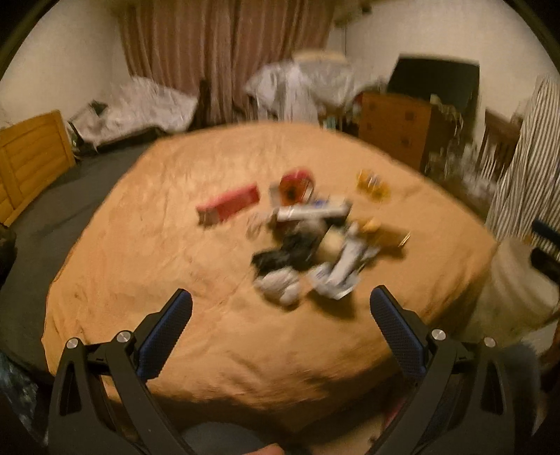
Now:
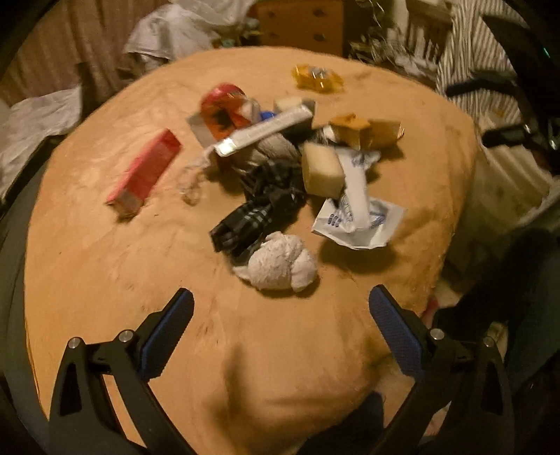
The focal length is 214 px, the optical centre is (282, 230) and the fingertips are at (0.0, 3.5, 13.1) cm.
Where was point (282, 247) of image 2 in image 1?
[284, 276]
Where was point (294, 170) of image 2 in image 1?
[315, 243]
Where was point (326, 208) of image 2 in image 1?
[320, 267]
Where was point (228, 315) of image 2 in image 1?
[237, 299]
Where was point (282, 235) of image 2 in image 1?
[289, 271]
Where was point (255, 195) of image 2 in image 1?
[287, 247]
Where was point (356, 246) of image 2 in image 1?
[321, 293]
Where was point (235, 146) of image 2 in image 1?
[288, 217]
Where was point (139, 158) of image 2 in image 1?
[229, 193]
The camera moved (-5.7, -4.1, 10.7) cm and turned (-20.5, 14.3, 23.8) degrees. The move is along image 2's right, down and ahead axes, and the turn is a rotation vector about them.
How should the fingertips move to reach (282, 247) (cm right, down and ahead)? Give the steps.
Same point in image 1: (284, 276)
Lens distortion: small
Without the rotation = (284, 276) rotated by (20.5, -14.3, -23.8) degrees = (234, 207)
Parallax in x = 234 − 282 = -48 px
Pixels from centre = 234 − 282 = -48 px
Depth = (focal length × move right − pixels from centre × move ahead) ÷ parallax = (214 × (-5.7) − (-48) × 10.7) ÷ (-48) = (-1219.8 − (-513.6)) ÷ (-48) = -706.2 ÷ (-48) = 14.7 cm
Right of the camera = (x − centre x) × depth ÷ focal length = (282 − 282) × 14.7 ÷ 214 = 0.0 cm
Down from the camera = (y − centre y) × depth ÷ focal length = (247 − 230) × 14.7 ÷ 214 = 1.2 cm
From the fingertips = (right, down, depth) − fingertips = (0.0, 1.2, 14.7) − (0.0, 3.5, 13.1) = (0.0, -2.3, 1.6) cm
Would closing now pinch that exact spot? no
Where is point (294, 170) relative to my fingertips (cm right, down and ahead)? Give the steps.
Same point in image 1: (315, 243)
Lens distortion: small
Without the rotation = (315, 243) rotated by (20.5, -14.3, -23.8) degrees = (249, 163)
Parallax in x = 249 − 294 = -45 px
Pixels from centre = 249 − 282 = -33 px
Depth = (focal length × move right − pixels from centre × move ahead) ÷ parallax = (214 × (-5.7) − (-33) × 10.7) ÷ (-45) = (-1219.8 − (-353.1)) ÷ (-45) = -866.7 ÷ (-45) = 19.3 cm
Right of the camera = (x − centre x) × depth ÷ focal length = (294 − 282) × 19.3 ÷ 214 = 1.1 cm
Down from the camera = (y − centre y) × depth ÷ focal length = (170 − 230) × 19.3 ÷ 214 = -5.4 cm
From the fingertips = (right, down, depth) − fingertips = (1.1, -5.4, 19.3) − (0.0, 3.5, 13.1) = (1.1, -8.9, 6.2) cm
Would closing now pinch that exact spot? no
